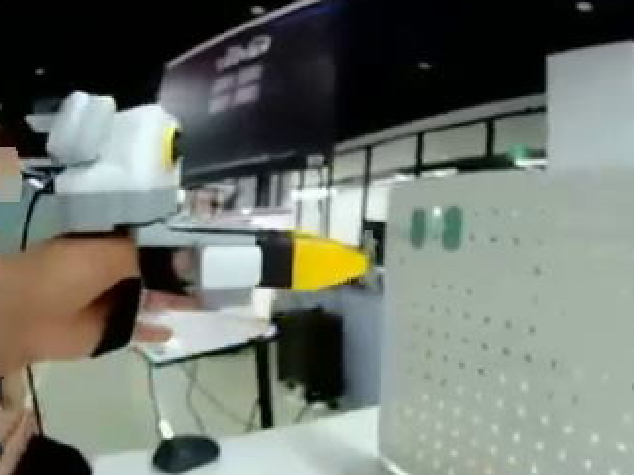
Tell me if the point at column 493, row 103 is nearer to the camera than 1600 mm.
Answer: No
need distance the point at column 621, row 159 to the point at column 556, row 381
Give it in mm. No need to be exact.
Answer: 2567 mm
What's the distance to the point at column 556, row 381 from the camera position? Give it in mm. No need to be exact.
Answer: 283 mm
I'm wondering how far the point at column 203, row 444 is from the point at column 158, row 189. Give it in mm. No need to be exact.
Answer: 429 mm
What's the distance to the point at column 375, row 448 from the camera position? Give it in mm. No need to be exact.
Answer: 538 mm
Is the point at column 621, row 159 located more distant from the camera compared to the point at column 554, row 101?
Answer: No
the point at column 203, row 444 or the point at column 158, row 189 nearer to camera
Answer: The point at column 158, row 189
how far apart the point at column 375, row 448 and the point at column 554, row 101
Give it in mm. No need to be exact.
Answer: 2890 mm
